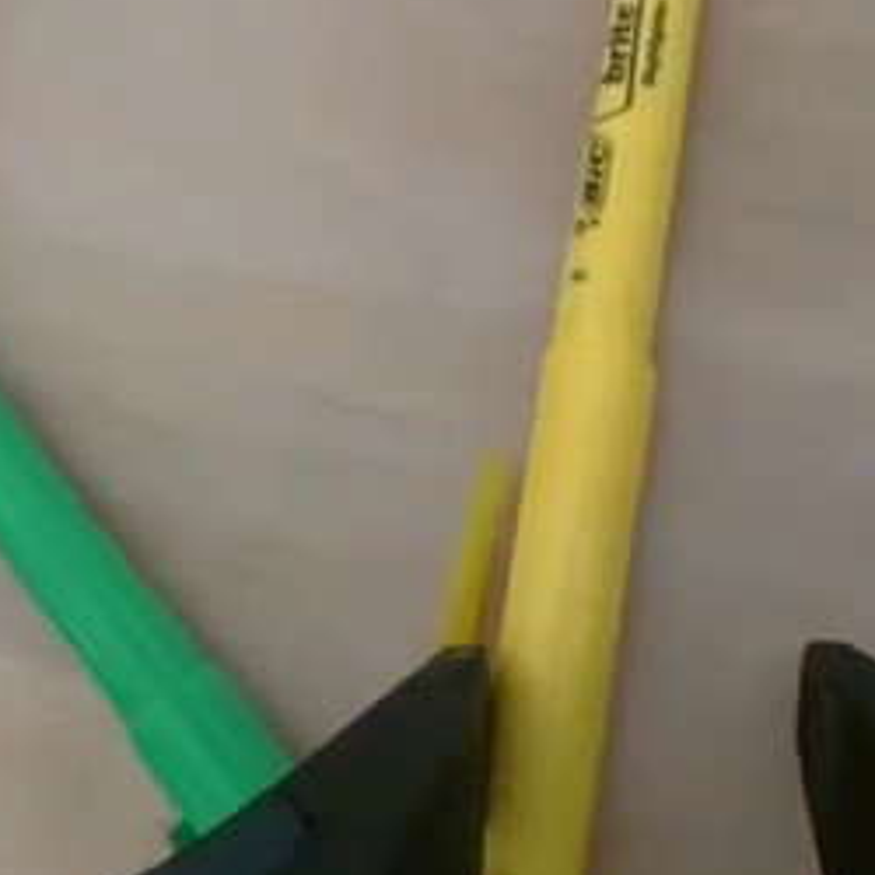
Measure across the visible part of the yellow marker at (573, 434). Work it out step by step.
True size ≈ 1.2 cm
Endpoints: (533, 429), (647, 445)
Apparent size = √((647 - 533)² + (445 - 429)²) = 115 px
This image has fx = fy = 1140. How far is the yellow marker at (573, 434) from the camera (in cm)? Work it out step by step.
Distance from the camera = focal length · true size / apparent size = 1140 · 1.2 / 115 = 11.9 cm
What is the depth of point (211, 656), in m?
0.124
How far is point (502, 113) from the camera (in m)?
0.133
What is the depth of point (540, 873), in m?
0.101
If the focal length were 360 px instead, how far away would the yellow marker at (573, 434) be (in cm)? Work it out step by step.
Distance from the camera = focal length · true size / apparent size = 360 · 1.2 / 115 = 3.8 cm
